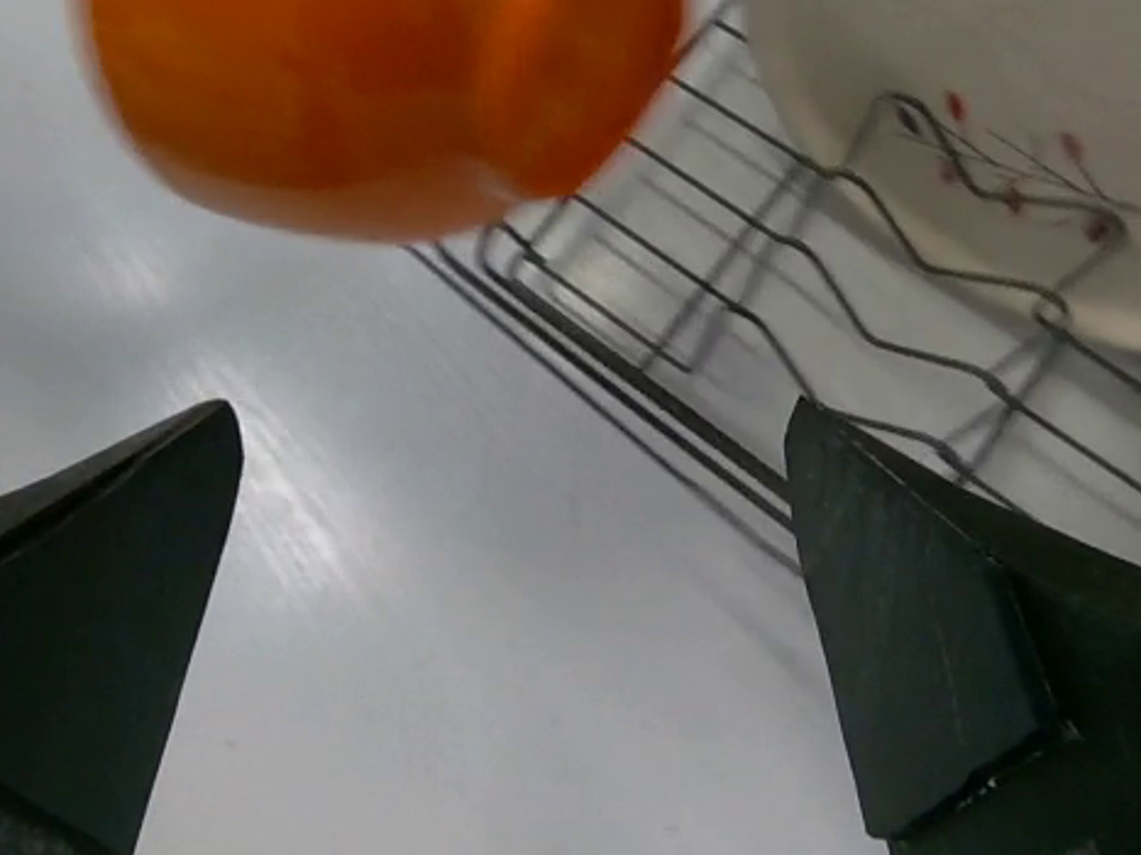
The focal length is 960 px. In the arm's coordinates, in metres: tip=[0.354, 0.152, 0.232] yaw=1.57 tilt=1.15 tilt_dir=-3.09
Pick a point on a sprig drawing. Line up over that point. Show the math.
Sprig drawing: pixel (1015, 169)
Spot straight below the gripper: (599, 515)
Error right in the image ≈ 0.135 m
Error up in the image ≈ 0.099 m
Image right, in the arm's axes = (cos(yaw), sin(yaw)) = (cos(1.57), sin(1.57)) = (0.001, 1.000)
Image up, in the arm's axes = (-sin(yaw), cos(yaw)) = (-1.000, 0.001)
Move = error right × image right + error up × image up = 0.135 × (0.001, 1.000) + 0.099 × (-1.000, 0.001) = (-0.099, 0.135) m
New position = tip + move = (0.354, 0.152) + (-0.099, 0.135) = (0.255, 0.287) m
Length of the move = √((-0.099)² + 0.135²) = 0.167 m
Lined up before the move (within 0.02 m)? 0.167 ≥ 0.02, so no
